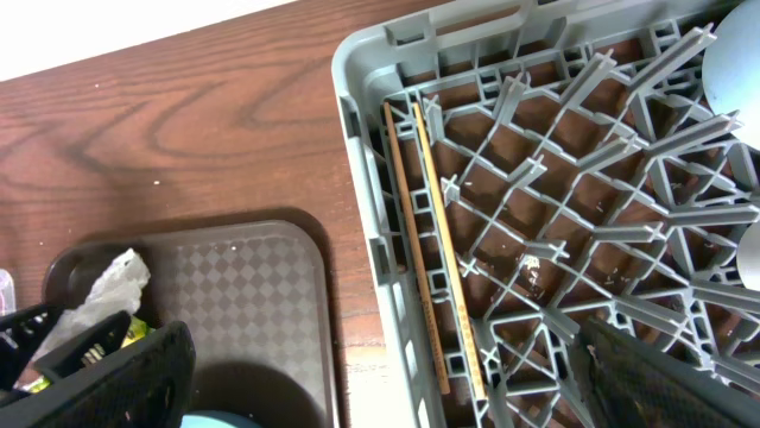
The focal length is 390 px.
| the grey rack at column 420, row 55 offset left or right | 0.03 m to the right |
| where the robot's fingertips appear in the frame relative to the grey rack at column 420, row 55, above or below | below |
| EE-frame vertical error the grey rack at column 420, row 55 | 0.06 m up |
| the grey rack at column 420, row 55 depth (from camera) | 0.28 m |
